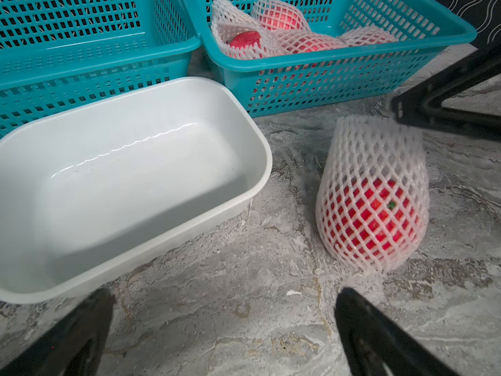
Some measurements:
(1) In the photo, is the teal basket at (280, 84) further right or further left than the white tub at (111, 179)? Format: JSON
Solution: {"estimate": "right"}
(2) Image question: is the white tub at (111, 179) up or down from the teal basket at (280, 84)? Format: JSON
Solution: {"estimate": "down"}
